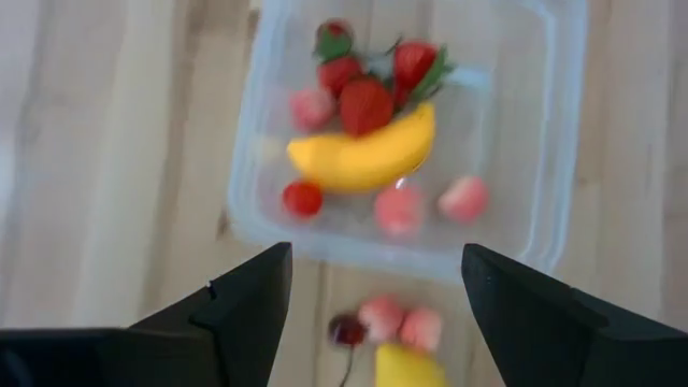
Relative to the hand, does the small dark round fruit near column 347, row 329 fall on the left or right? left
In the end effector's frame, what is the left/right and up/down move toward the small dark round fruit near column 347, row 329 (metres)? 0.010 metres left, 0.090 metres down
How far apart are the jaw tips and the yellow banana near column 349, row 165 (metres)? roughly 0.098 metres
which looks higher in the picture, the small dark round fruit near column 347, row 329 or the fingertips the fingertips
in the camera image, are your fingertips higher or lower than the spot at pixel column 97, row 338 higher
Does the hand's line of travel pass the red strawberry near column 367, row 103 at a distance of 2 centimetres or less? nope
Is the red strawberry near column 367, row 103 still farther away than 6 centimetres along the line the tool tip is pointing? yep
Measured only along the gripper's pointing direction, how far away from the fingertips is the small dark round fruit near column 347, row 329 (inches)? roughly 2.9 inches
